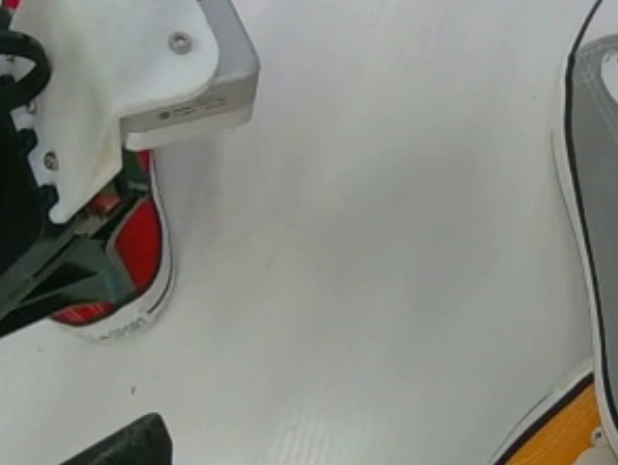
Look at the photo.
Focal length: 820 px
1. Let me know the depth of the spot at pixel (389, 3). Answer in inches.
approximately 17.0 in
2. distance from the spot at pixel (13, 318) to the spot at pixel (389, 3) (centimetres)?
approximately 24.0 cm
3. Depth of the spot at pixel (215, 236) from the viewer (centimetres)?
approximately 41.0 cm
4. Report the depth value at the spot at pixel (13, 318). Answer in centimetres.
approximately 31.8 cm
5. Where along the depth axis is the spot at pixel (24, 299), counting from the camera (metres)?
approximately 0.311 m
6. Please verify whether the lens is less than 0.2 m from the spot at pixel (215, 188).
no
